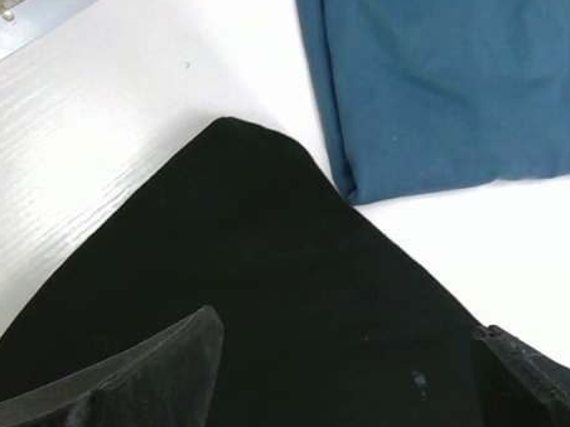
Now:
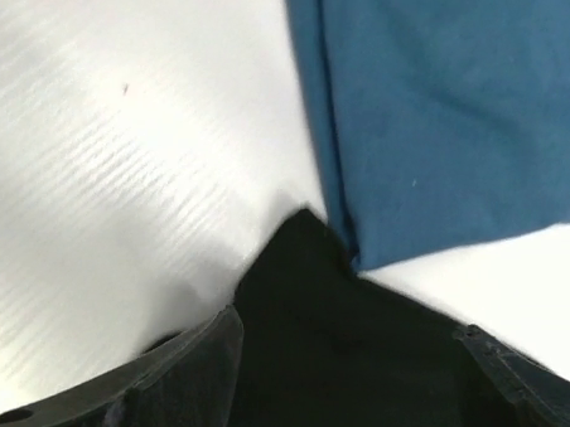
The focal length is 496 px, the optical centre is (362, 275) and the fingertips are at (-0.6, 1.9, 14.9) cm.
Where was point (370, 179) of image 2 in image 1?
[362, 134]
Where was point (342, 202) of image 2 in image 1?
[342, 151]
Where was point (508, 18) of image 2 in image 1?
[456, 24]
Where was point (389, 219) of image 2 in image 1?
[377, 164]
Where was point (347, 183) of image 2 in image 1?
[345, 137]
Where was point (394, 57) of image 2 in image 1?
[376, 49]
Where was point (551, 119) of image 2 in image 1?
[492, 96]
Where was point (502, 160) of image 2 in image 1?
[457, 124]
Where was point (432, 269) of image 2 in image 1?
[407, 211]
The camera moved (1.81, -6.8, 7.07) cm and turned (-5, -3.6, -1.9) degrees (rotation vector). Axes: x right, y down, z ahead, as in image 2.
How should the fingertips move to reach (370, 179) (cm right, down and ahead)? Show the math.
Match in image 1: (362, 134)
Lens distortion: small
Without the rotation = (362, 134) rotated by (5, 3.6, 1.9) degrees = (399, 86)
Shift in y = 86 − 179 = -93 px
Pixels from centre = 86 − 275 = -189 px
Depth = (focal length × move down − pixels from centre × move ahead) / shift = (496 × (-6.8) − (-189) × 7.07) / (-93) = (-3372.8 − (-1336.23)) / (-93) = -2036.57 / (-93) = 21.9 cm
Right of the camera = (x − centre x) × depth / focal length = (370 − 362) × 21.9 / 496 = 0.4 cm
Down from the camera = (y − centre y) × depth / focal length = (179 − 275) × 21.9 / 496 = -4.2 cm
From the fingertips = (right, down, depth) − fingertips = (0.4, -4.2, 21.9) − (-0.6, 1.9, 14.9) = (1.0, -6.1, 7.0) cm
Is that point where the fingertips would close? no
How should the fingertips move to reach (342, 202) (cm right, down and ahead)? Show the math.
Match in image 1: (342, 151)
Lens distortion: small
Without the rotation = (342, 151) rotated by (5, 3.6, 1.9) degrees = (378, 104)
Shift in y = 104 − 202 = -98 px
Pixels from centre = 104 − 275 = -171 px
Depth = (focal length × move down − pixels from centre × move ahead) / shift = (496 × (-6.8) − (-171) × 7.07) / (-98) = (-3372.8 − (-1208.97)) / (-98) = -2163.83 / (-98) = 22.1 cm
Right of the camera = (x − centre x) × depth / focal length = (342 − 362) × 22.1 / 496 = -0.9 cm
Down from the camera = (y − centre y) × depth / focal length = (202 − 275) × 22.1 / 496 = -3.3 cm
From the fingertips = (right, down, depth) − fingertips = (-0.9, -3.3, 22.1) − (-0.6, 1.9, 14.9) = (-0.3, -5.2, 7.2) cm
Is that point where the fingertips would close? no
